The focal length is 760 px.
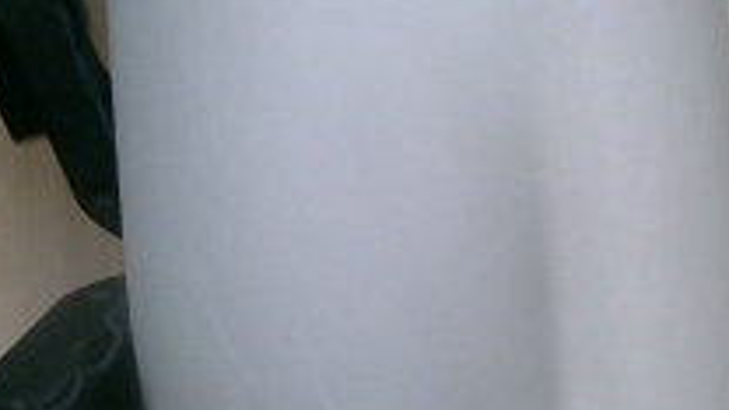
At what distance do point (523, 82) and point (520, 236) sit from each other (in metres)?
0.013

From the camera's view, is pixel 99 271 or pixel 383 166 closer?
pixel 383 166

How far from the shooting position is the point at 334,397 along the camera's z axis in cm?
6.4

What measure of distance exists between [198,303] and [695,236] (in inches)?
1.81

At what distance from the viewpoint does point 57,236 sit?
0.700 feet

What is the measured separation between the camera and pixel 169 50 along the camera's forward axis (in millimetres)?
73

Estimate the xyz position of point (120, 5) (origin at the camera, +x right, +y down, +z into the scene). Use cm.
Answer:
(-2.4, -2.0, 7.9)

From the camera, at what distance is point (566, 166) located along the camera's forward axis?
6.5 cm

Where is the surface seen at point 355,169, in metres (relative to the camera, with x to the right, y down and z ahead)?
(-0.001, -0.003, 0.065)

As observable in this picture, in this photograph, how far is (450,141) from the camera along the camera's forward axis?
6.4 cm

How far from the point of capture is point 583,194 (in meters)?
0.066

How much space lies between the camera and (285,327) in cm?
6.6

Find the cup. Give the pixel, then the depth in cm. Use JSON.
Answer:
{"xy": [443, 282], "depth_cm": 6.4}

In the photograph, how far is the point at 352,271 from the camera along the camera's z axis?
65 mm

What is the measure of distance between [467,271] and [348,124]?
1.6 centimetres

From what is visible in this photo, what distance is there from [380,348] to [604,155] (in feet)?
0.084
